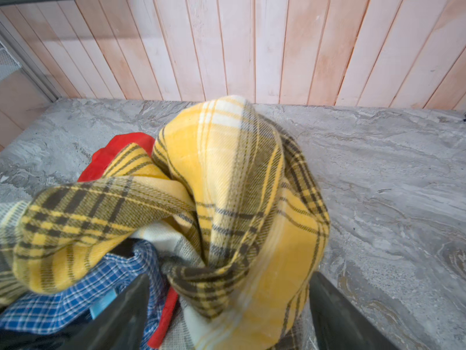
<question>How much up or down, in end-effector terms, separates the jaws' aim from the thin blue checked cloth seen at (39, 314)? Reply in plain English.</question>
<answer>In end-effector coordinates, the vertical delta from the gripper's pointing axis to the thin blue checked cloth is 6.0 centimetres down.</answer>
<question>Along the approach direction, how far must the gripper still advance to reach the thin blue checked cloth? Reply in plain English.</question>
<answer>The fingertips would come level with the thin blue checked cloth after a forward move of 2.0 centimetres.</answer>
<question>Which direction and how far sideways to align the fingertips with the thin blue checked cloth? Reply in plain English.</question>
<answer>The left/right gap between the gripper fingers and the thin blue checked cloth measures 13.4 centimetres to the left.</answer>
